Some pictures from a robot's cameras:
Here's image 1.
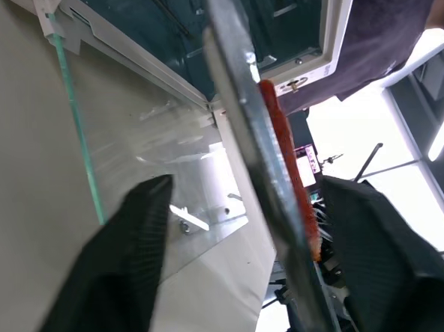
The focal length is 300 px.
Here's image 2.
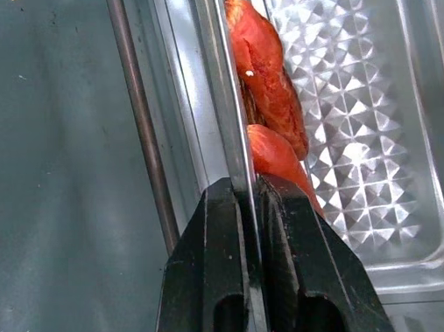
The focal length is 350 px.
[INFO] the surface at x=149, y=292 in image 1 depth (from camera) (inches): 3.0
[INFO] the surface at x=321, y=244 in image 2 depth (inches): 2.6
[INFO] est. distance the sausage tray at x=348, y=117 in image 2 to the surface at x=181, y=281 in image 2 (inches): 6.6
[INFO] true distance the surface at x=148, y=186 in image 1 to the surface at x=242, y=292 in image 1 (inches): 10.6
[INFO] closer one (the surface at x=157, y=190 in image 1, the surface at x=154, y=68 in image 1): surface at x=157, y=190 in image 1
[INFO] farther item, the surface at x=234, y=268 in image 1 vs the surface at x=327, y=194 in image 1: surface at x=234, y=268 in image 1
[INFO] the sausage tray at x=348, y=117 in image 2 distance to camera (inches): 7.9
